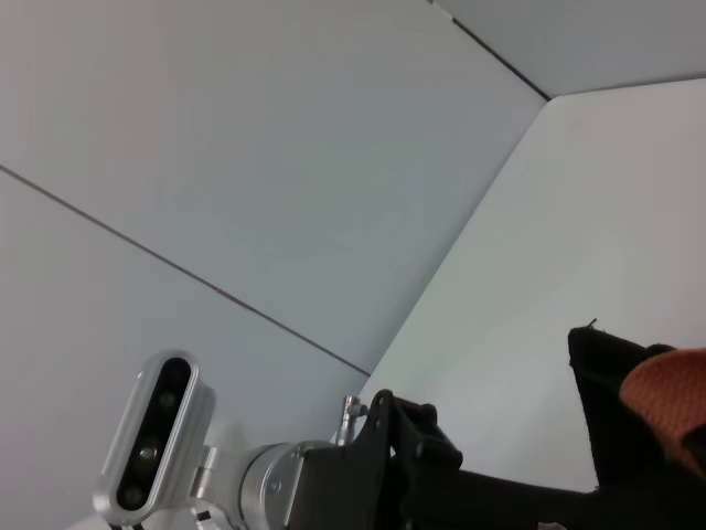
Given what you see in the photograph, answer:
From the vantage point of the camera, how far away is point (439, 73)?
791 mm

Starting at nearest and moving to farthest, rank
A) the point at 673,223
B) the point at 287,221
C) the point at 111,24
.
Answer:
the point at 673,223 → the point at 111,24 → the point at 287,221

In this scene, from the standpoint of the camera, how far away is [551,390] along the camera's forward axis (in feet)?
1.784

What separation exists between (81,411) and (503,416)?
469 millimetres

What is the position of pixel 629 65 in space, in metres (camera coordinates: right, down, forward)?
(0.259, -0.193, 0.649)

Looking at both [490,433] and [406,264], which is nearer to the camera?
[490,433]

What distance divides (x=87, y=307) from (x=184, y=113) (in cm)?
23.5

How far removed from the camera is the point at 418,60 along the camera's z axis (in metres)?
0.781

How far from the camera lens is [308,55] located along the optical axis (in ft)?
2.443

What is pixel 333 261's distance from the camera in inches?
31.53

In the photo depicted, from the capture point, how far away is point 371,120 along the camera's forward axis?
780mm

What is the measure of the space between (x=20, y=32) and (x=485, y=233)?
0.530 meters

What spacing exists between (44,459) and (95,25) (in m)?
0.472

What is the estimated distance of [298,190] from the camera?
0.772 meters

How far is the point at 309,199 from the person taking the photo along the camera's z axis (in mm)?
777

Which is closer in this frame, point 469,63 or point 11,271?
point 11,271

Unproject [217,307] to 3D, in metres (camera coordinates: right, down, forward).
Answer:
(-0.165, 0.047, 0.771)

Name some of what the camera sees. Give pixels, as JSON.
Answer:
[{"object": "bag", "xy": [617, 375]}]
